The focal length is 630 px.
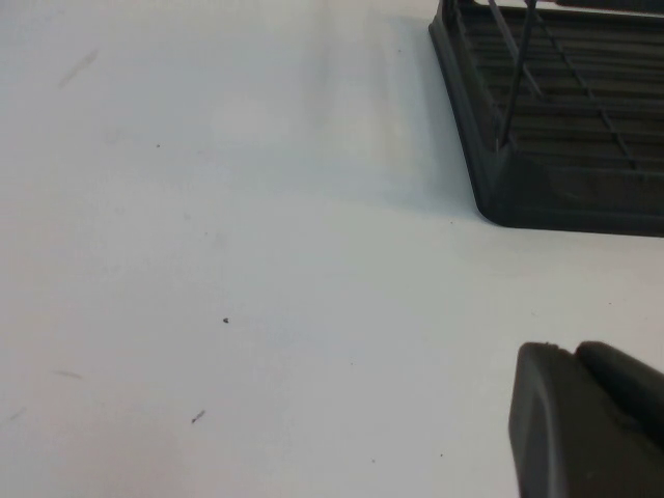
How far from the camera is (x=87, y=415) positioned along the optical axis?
275 millimetres

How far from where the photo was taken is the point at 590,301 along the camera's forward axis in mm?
323

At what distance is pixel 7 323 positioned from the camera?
1.028 ft

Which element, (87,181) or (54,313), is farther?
(87,181)

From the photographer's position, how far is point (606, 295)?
326mm

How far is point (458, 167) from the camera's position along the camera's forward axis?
41.5 centimetres

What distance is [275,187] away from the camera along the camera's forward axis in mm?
392

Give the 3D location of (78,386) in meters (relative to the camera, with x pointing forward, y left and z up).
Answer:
(0.286, 0.115, -0.059)

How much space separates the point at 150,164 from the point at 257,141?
0.072m

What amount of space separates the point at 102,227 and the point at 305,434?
18.0 centimetres

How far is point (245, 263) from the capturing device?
34.3 cm

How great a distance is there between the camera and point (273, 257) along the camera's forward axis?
1.133 ft

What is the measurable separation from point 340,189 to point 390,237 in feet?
0.171

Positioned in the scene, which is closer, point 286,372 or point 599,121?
point 286,372

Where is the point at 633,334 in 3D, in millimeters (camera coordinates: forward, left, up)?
(306, -143, -38)

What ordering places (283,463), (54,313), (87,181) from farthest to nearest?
(87,181)
(54,313)
(283,463)

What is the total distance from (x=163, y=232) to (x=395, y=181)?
0.146 m

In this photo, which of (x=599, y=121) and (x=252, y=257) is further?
(x=599, y=121)

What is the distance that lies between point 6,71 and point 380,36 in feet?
0.999

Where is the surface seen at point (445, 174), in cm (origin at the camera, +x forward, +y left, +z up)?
(40.8, -7.2, 5.2)

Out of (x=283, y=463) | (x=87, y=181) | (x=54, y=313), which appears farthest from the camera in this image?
(x=87, y=181)

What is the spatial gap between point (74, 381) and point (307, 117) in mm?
247

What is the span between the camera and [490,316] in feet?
1.035
